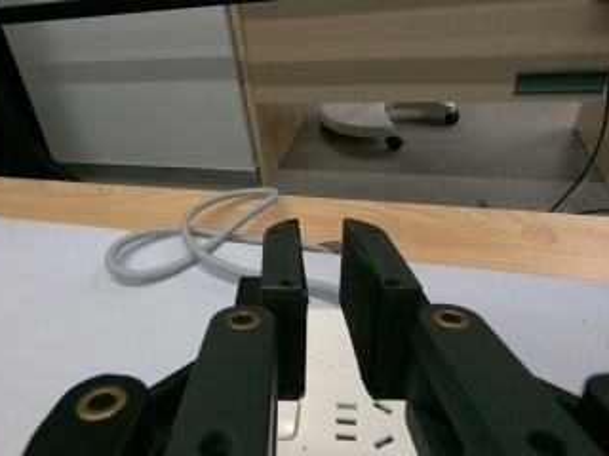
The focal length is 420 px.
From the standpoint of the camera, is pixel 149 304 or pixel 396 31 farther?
pixel 396 31

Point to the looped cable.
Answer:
[185, 244]

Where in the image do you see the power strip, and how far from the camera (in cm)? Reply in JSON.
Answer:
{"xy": [347, 407], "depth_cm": 16.7}

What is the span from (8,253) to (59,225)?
44 mm

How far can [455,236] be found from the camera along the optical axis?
0.323m

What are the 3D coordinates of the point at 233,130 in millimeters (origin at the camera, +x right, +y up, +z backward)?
(-247, 339, -1423)

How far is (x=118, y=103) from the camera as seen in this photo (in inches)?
57.20

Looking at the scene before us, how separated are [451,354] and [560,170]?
5.685 feet

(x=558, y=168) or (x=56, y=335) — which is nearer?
(x=56, y=335)

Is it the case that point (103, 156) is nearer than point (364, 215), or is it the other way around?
point (364, 215)

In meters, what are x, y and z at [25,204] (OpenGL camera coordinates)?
(-0.291, 0.025, -0.416)

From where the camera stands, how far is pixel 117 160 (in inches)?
63.63

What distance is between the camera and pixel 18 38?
1.386m

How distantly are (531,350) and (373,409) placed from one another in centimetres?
10.1

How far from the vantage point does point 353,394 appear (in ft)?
0.564

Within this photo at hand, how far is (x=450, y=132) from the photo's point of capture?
6.051ft

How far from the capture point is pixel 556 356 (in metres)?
0.211

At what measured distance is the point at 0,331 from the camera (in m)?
0.252

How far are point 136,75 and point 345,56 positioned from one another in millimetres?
707
